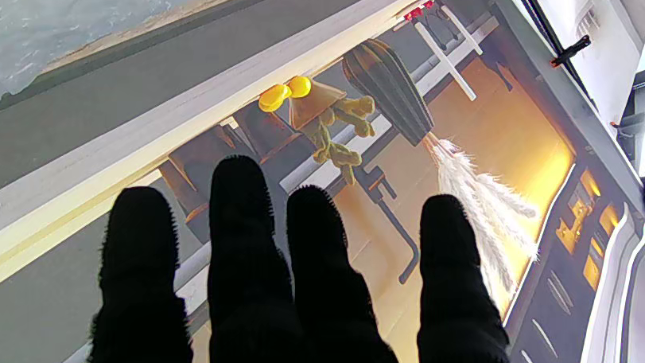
The spot at pixel (21, 324) is how far from the camera? [centimeters] Just the number.
=> 38.9
Tell me the distance from the camera to the spot at pixel (554, 150). [centimeters] Just the number.
=> 96.6
I'd like the distance from the camera to the spot at pixel (307, 133). [centimeters] Just the number.
=> 59.6
Looking at this photo, what's the depth of the spot at pixel (102, 53)? [centimeters] Just the number.
=> 48.0
Need to know the nearer one: the spot at pixel (611, 284) or the spot at pixel (410, 187).
=> spot at pixel (410, 187)
